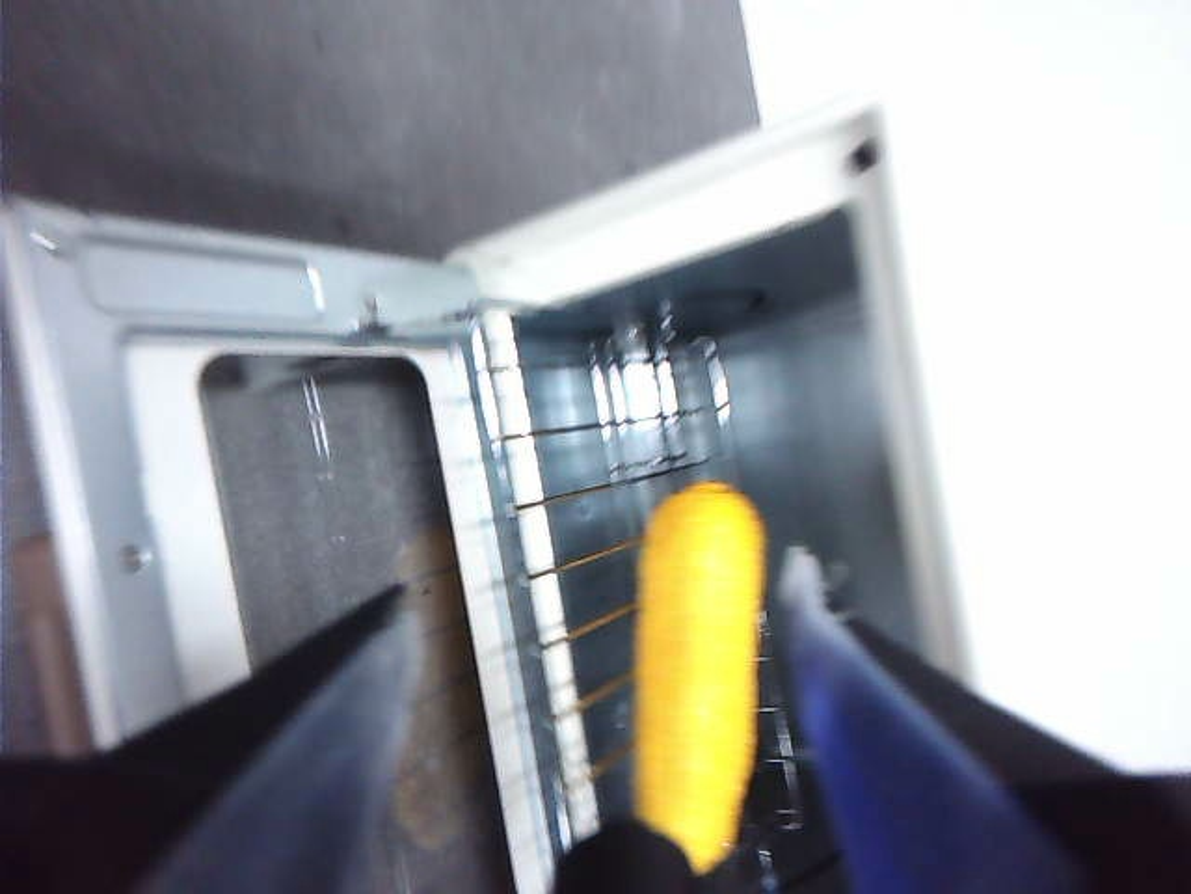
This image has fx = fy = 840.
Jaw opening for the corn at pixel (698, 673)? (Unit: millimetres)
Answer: 45 millimetres.
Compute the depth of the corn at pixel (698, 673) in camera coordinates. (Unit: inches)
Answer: 12 inches.
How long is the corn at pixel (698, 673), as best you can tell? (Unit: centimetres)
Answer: 13 centimetres.
